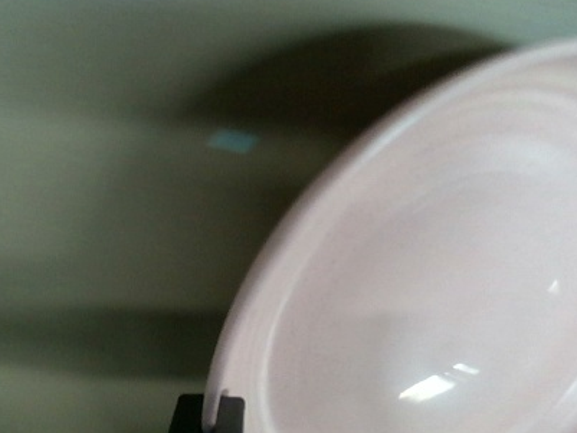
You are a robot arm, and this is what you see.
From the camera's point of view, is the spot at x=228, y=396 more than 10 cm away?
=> Yes
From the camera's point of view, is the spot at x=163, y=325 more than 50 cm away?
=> No
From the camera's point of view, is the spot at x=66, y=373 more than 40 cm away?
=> No
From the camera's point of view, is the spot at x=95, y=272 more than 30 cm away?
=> No
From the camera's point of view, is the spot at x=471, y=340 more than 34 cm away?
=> No
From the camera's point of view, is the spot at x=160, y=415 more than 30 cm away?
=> No
